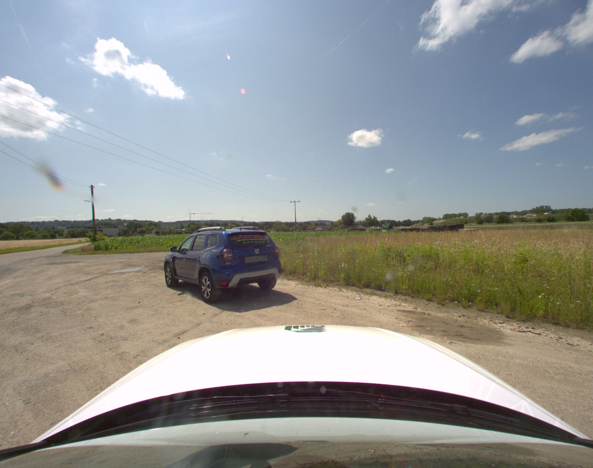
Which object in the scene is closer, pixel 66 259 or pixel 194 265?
pixel 194 265

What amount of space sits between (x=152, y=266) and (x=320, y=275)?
8.82 metres

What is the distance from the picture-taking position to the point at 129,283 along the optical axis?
8126mm

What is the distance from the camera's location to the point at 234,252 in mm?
5362

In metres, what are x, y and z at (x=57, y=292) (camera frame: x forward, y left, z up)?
(7.16, 6.71, -1.63)

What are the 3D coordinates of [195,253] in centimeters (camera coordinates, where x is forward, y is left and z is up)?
(632, 253, -49)

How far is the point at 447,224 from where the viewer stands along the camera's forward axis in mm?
55375

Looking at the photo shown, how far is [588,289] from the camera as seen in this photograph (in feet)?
13.6

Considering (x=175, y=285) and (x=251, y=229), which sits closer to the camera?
(x=251, y=229)

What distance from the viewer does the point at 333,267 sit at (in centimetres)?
783

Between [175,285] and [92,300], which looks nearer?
[92,300]

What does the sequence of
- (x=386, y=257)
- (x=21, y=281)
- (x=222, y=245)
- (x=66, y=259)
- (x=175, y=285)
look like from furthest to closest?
(x=66, y=259) → (x=21, y=281) → (x=386, y=257) → (x=175, y=285) → (x=222, y=245)

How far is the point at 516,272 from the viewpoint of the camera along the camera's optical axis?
4.99 metres

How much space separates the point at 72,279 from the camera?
29.9 ft

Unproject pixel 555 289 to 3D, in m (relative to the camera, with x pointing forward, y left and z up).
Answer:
(4.49, -4.78, -1.00)

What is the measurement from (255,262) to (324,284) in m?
2.21

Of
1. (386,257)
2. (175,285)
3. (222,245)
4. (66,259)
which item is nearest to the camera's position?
(222,245)

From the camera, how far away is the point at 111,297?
249 inches

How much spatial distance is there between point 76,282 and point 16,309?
357 cm

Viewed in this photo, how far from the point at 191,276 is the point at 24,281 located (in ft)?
23.4

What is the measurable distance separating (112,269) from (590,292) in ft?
49.5

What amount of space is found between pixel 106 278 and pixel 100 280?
9.2 inches

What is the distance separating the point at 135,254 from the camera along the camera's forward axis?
59.9ft
